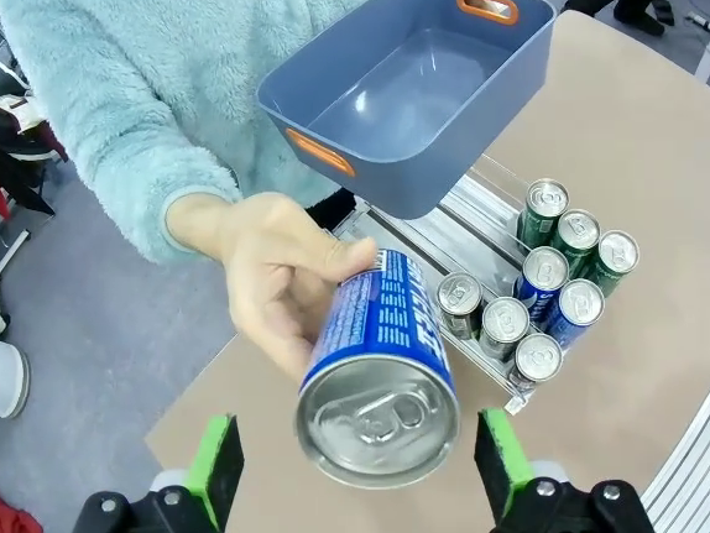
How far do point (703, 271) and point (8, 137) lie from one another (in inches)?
104.56

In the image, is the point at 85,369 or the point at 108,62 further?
the point at 85,369

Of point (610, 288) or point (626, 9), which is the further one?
point (626, 9)

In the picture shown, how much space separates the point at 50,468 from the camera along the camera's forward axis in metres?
1.577

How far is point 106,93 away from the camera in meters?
0.388

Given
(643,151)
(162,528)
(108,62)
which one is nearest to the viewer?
(162,528)

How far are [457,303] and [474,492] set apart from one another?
10.01 inches

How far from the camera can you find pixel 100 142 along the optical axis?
1.270 feet

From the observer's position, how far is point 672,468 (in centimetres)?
54.9

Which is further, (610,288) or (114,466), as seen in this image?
(114,466)

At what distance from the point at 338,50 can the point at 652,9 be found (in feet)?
8.142

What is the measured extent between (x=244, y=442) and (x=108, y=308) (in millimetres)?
1571

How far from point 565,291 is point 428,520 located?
336mm

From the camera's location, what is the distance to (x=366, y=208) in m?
0.691

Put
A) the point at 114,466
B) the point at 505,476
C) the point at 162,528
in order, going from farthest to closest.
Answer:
the point at 114,466, the point at 505,476, the point at 162,528

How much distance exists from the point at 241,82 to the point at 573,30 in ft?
2.300

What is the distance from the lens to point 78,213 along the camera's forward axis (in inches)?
83.57

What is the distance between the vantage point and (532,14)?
1.302 feet

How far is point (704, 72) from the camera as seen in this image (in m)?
1.251

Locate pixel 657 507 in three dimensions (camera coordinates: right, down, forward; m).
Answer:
(0.498, 0.392, 0.531)

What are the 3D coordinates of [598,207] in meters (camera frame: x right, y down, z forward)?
(0.372, -0.093, 0.608)

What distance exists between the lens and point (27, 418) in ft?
5.587

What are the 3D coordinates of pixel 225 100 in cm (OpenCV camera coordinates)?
(-15.2, -19.6, 48.5)
